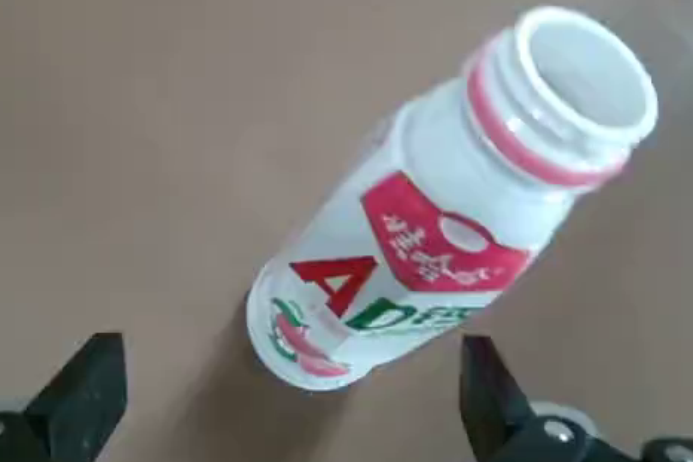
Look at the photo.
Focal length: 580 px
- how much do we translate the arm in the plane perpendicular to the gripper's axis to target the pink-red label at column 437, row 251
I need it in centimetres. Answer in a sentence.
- That's 3.8 centimetres right and 2.6 centimetres up.
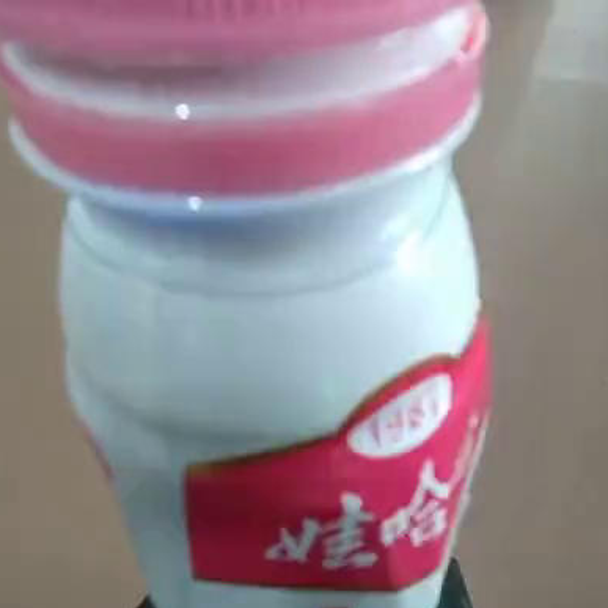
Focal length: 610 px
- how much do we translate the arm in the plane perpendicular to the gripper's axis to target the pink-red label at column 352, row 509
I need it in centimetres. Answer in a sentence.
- That's 1.0 centimetres right and 4.8 centimetres up.
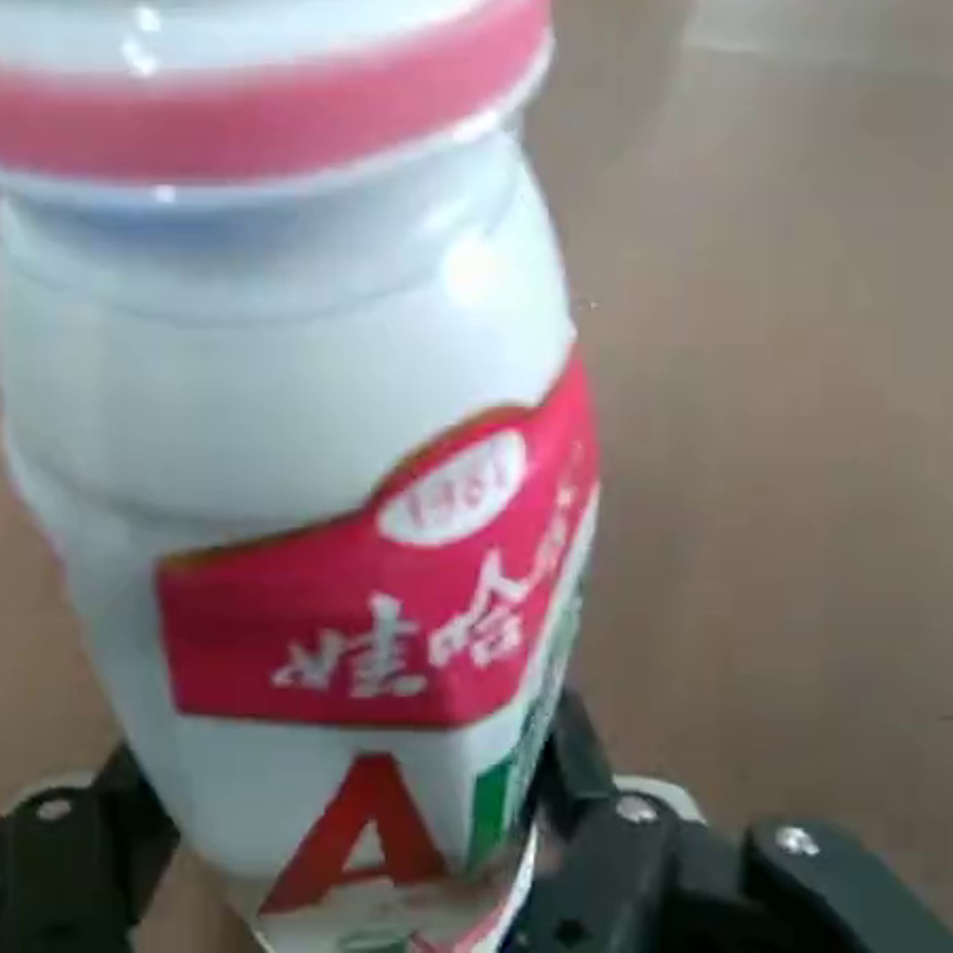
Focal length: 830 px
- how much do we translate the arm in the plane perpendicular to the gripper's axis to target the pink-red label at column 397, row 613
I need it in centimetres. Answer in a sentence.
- That's 0.8 centimetres right and 4.7 centimetres up.
